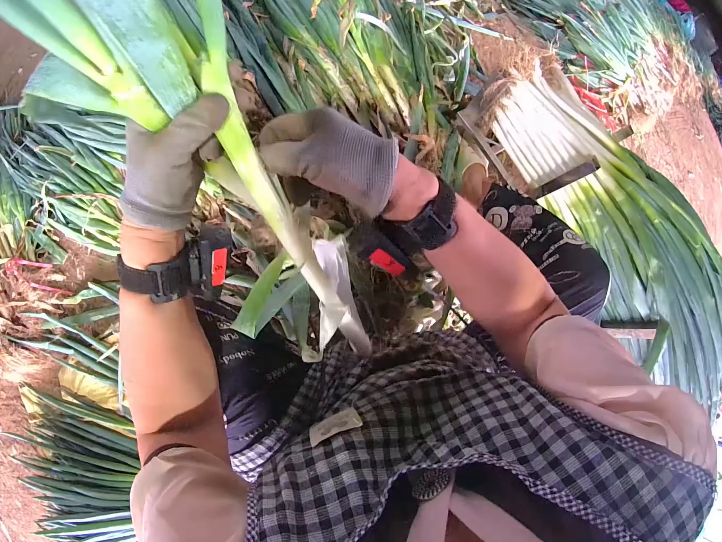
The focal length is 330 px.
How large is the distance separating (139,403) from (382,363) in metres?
0.306

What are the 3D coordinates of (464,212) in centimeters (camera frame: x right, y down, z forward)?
(9.0, -5.0, 26.9)

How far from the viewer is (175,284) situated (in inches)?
9.26

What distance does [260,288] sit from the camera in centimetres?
35.5

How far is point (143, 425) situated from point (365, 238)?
27.3 centimetres

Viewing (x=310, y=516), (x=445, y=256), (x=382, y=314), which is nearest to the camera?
(x=310, y=516)

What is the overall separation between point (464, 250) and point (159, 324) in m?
0.273

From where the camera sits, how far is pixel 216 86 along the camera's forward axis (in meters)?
0.183

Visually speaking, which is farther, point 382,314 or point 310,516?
point 382,314

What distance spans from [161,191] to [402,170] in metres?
0.180

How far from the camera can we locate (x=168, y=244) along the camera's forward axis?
0.230 metres

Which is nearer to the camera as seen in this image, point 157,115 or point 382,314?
point 157,115

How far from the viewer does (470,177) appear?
784 millimetres

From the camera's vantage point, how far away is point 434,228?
0.265 meters

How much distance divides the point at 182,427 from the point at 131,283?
0.149 meters

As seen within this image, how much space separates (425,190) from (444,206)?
0.023 meters

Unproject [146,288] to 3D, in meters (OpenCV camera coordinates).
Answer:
(-0.172, 0.013, 0.222)

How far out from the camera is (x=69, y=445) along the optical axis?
22.12 inches

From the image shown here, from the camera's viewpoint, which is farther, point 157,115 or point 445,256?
point 445,256

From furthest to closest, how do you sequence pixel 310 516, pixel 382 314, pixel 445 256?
pixel 382 314 → pixel 445 256 → pixel 310 516

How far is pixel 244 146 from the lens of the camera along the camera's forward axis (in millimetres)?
219

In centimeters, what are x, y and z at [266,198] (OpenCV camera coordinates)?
(-7.5, -5.9, 25.0)

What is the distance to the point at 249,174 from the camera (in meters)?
0.232
